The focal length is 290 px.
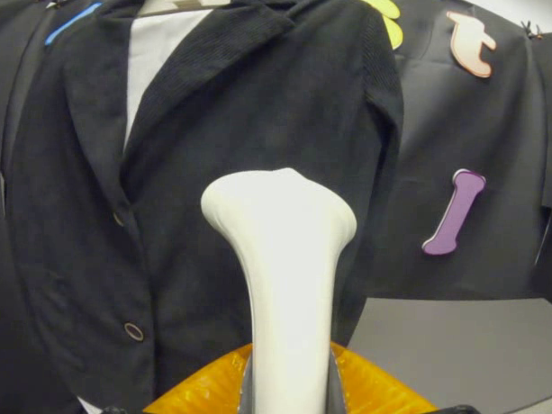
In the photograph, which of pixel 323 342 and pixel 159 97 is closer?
pixel 323 342

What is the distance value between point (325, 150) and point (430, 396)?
0.30m

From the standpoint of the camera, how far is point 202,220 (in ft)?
0.72

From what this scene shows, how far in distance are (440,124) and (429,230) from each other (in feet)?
1.06

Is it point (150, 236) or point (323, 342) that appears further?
point (150, 236)

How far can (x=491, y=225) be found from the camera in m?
0.68

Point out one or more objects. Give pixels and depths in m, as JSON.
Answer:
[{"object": "white garment steamer", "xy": [283, 263], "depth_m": 0.124}, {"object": "dark jacket", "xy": [251, 128], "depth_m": 0.216}, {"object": "white shirt panel", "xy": [152, 56], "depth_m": 0.210}]

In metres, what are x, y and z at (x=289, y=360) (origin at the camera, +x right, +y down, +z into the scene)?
(0.005, 0.070, 0.101)

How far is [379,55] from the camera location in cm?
21.7

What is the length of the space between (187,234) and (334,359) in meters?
0.15

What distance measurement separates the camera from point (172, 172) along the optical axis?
215mm

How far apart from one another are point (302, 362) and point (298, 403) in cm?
2.1

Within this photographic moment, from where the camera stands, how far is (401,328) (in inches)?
13.68

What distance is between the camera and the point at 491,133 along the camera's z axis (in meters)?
0.62

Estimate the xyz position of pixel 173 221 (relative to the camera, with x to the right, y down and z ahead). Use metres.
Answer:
(-0.080, 0.012, 0.216)

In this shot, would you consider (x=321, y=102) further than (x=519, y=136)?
No

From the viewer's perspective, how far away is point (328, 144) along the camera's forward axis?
220 mm

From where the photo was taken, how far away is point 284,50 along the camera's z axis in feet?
0.69
